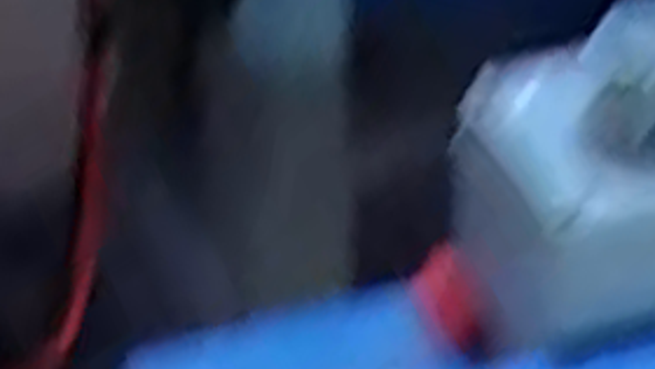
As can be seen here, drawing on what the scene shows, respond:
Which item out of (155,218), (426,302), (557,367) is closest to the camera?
(557,367)

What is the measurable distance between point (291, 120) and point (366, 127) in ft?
0.328

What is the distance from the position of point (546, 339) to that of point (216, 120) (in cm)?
96.7

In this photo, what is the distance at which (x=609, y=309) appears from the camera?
1.629 ft

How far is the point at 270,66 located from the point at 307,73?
57 mm

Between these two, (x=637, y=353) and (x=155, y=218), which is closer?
(x=637, y=353)

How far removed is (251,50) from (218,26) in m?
0.046

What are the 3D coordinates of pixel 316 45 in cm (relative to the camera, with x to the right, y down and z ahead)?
(-1.0, -12.5, 142.6)

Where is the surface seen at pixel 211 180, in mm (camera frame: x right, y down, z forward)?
(-107, -3, 1463)

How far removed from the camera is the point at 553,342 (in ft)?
1.618

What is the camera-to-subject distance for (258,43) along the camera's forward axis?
1.375m

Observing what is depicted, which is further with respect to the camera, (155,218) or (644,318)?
(155,218)

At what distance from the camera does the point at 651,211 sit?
1.619ft

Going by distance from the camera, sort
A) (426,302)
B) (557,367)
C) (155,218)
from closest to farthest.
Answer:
(557,367) < (426,302) < (155,218)

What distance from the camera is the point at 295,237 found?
1578mm

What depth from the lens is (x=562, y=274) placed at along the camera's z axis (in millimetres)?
487

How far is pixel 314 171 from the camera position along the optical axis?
60.40 inches

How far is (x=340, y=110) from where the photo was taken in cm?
150.4

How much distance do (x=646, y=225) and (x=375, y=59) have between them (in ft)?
3.326

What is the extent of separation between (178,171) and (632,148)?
3.196 feet

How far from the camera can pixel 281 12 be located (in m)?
1.378

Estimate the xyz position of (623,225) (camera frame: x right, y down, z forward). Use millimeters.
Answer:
(90, 13, 490)
